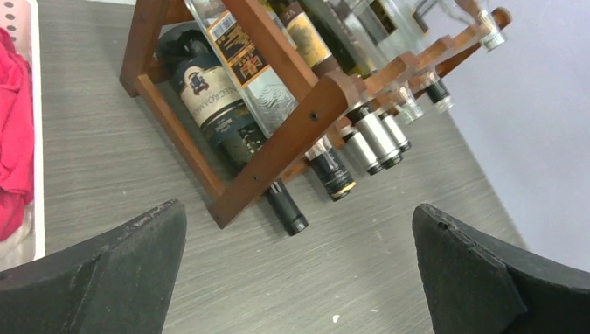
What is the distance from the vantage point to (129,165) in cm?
44.0

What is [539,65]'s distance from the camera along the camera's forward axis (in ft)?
2.376

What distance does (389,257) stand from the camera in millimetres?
570

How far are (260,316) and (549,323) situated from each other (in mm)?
406

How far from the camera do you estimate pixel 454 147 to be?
2.628 feet

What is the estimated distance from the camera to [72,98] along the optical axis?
1.452 ft

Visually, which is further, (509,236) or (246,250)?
(509,236)

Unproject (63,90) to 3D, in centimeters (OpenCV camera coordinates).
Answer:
(-27.0, -8.9, 44.2)

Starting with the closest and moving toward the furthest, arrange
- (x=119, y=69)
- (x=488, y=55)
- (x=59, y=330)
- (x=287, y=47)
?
(x=59, y=330) < (x=287, y=47) < (x=119, y=69) < (x=488, y=55)

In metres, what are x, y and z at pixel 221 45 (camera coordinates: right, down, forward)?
(-0.073, -0.121, 0.377)

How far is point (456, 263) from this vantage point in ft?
0.337

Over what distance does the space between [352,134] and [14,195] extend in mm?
425

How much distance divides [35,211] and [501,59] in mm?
842

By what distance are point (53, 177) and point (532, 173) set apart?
831 mm

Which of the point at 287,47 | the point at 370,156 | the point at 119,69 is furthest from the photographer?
the point at 370,156

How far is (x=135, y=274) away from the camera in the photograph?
4.15 inches

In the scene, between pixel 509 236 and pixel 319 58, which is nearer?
pixel 319 58

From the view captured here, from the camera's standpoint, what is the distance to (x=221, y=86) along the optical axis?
448 millimetres

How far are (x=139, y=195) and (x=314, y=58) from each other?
251mm

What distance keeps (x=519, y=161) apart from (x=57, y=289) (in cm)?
88.0

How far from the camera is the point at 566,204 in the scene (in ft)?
2.388

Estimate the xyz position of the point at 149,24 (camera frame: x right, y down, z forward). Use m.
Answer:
(-0.149, -0.146, 0.389)

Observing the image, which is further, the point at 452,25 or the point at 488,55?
the point at 452,25
